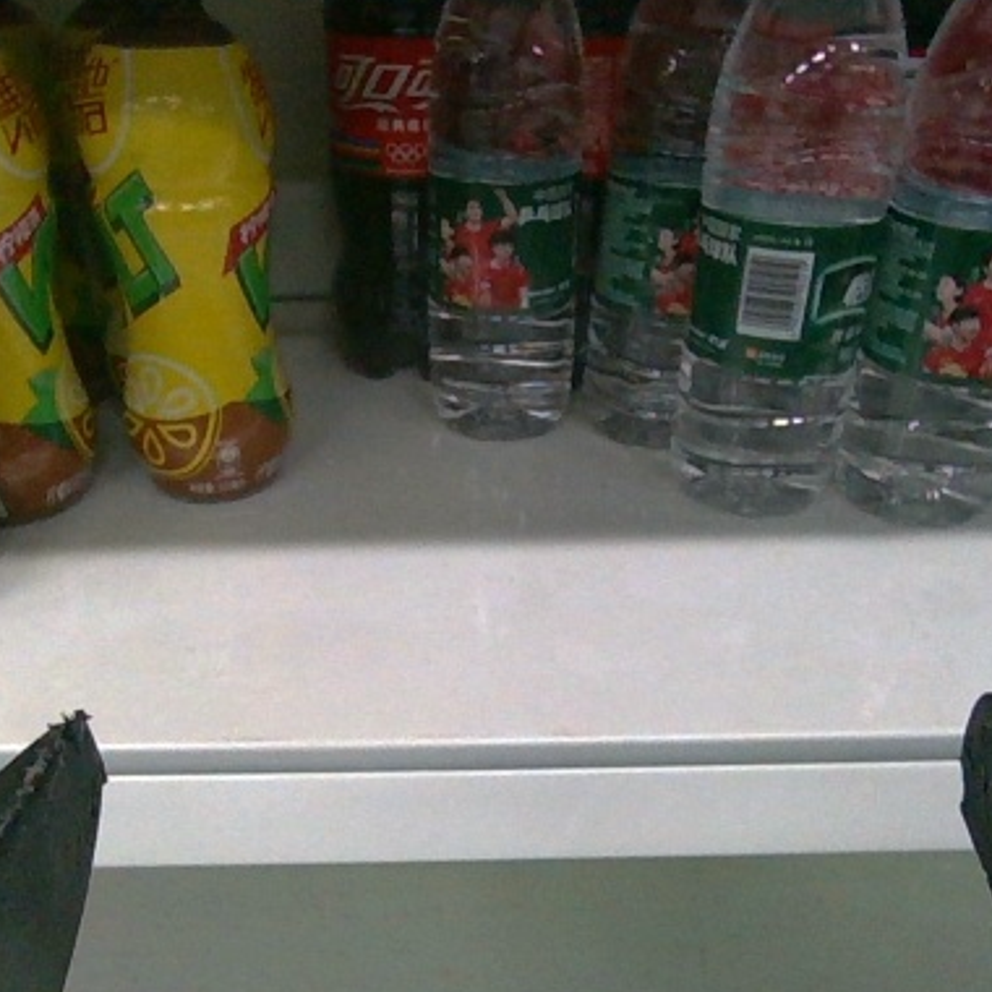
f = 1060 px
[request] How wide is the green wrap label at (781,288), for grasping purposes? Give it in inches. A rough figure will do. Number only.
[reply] 2
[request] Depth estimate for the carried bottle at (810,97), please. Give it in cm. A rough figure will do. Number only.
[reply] 34
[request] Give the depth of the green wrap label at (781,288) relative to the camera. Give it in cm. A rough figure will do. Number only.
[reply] 36
